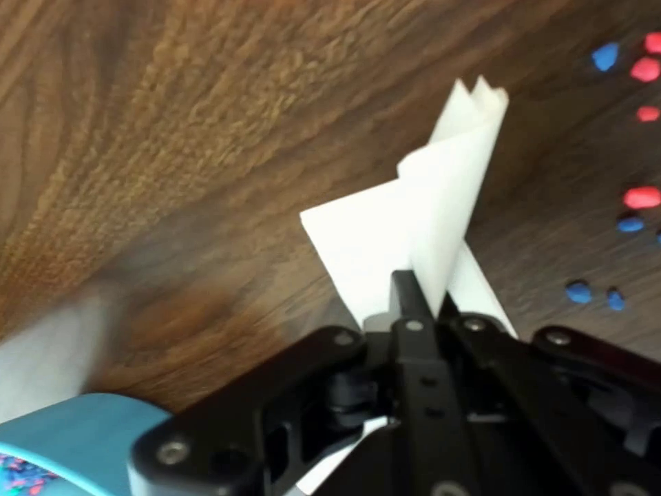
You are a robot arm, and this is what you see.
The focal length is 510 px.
How far into the scene is the point at (529, 169), counting from the camera? Reply in plain English.
It's about 15.8 cm away.
Which of the point at (458, 236) or the point at (166, 254) is the shorter distance from the camera? Reply in plain English.
The point at (458, 236) is closest.
How much distance separates the camera from the point at (434, 293)? Reply in plain English.
The point at (434, 293) sits about 14.8 cm away.
Compute the depth of the point at (118, 350) in camera coordinates. Reply in plain English.
The camera is 26.5 cm from the point at (118, 350).
